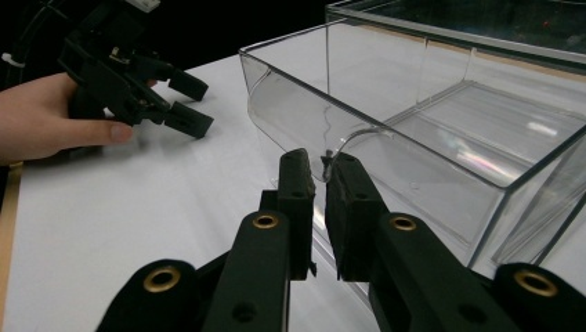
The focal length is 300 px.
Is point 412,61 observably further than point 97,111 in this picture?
No

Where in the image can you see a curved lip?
(332,148)

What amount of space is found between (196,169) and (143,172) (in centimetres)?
5.0

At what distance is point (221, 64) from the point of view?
0.460 m

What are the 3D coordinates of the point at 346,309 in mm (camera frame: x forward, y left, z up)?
(157, -28, -75)

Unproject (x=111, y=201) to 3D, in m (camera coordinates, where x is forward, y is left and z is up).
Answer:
(0.241, 0.146, -0.029)

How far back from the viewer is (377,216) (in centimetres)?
7.8

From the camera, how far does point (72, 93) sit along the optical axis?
0.905 feet

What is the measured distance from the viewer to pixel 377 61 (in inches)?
7.08

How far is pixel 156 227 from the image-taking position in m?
0.215

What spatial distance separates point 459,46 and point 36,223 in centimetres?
30.4

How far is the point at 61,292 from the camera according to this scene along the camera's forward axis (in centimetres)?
18.2

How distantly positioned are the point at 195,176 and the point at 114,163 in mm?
90

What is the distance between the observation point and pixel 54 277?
0.625 feet

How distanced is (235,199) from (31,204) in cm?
17.6

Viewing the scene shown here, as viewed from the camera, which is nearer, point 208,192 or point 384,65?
point 384,65

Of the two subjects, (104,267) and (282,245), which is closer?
(282,245)

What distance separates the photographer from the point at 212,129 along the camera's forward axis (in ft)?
1.025
